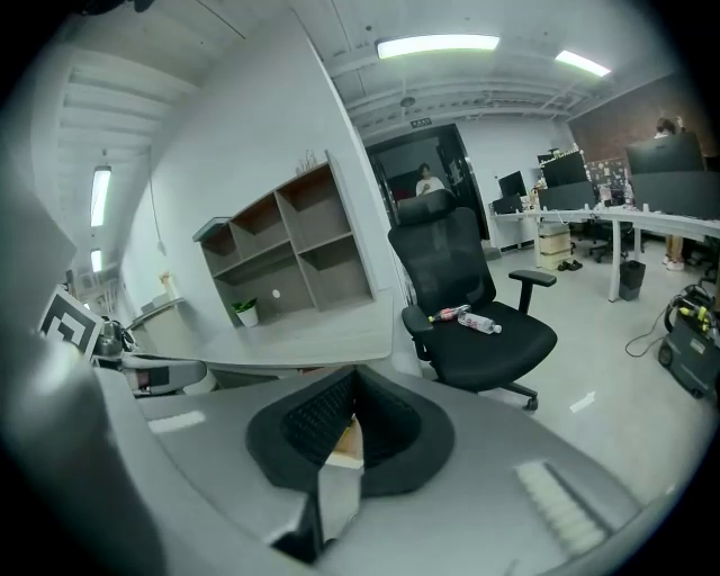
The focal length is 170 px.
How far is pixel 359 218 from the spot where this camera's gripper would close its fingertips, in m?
0.667

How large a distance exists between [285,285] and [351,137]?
2.544 ft

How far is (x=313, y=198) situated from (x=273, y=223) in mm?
243

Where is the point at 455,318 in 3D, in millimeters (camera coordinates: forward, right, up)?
(817, 510, -205)

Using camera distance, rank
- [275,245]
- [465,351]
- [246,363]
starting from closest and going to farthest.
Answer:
[246,363], [465,351], [275,245]

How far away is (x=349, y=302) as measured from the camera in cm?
74.8

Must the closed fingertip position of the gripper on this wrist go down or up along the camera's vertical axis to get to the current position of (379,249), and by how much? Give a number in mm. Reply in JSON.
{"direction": "up", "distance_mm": 184}

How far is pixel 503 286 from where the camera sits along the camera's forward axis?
165.3 centimetres

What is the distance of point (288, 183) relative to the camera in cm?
59.7

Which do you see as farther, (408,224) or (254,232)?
(408,224)

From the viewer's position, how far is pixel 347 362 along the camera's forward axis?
0.361 meters

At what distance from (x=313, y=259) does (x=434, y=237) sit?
0.660 metres

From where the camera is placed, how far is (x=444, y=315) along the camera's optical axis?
84.2 centimetres

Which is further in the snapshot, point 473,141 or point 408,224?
point 473,141

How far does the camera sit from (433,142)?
101.41 inches

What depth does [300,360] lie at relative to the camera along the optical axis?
0.408 metres

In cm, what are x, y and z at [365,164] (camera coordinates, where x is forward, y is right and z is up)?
(71.2, 3.4, 53.9)

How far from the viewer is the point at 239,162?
720 mm

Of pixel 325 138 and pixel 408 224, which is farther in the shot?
pixel 408 224

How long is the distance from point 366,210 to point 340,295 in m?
0.402

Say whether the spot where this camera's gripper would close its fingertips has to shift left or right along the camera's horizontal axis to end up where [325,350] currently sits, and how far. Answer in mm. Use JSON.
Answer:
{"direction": "left", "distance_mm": 77}

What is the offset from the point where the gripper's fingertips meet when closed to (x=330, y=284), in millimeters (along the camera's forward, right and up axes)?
(701, -125, 34)

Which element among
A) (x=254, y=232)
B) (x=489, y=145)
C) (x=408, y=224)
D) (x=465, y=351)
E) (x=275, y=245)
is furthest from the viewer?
(x=489, y=145)

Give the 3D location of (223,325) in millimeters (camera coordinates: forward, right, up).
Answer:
(1098, -1038, -354)

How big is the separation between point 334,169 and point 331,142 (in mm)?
215

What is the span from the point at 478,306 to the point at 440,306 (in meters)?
0.221

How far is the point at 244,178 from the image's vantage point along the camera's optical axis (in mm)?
739
